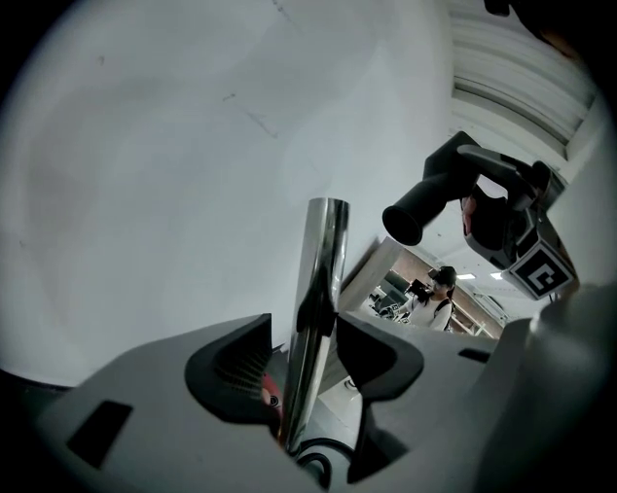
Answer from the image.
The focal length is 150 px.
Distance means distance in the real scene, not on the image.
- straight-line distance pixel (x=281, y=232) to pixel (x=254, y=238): 6.3 centimeters
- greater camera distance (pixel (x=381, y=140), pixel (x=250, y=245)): pixel (x=381, y=140)
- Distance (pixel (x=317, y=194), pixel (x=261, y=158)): 15.4 centimeters
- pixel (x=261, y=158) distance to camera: 19.1 centimeters
